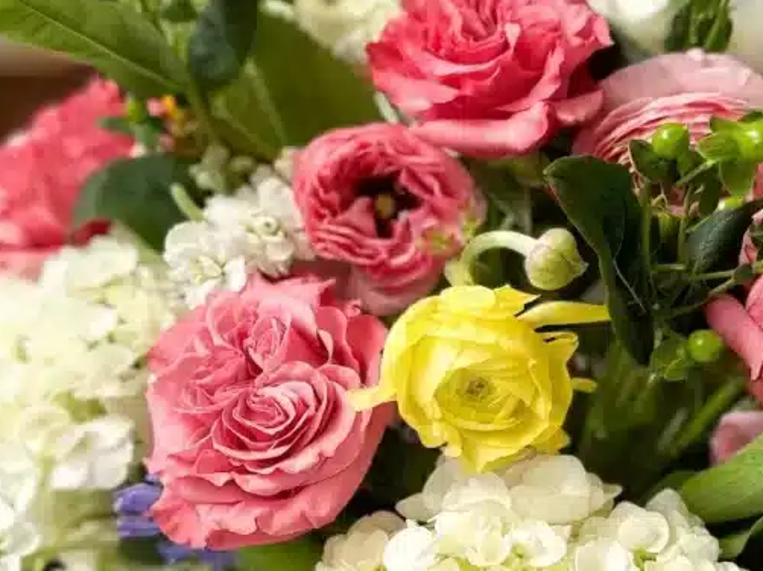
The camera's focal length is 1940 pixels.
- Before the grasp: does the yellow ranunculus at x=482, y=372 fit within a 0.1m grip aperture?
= Yep
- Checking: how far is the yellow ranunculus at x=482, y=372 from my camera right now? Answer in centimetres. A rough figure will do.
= 57
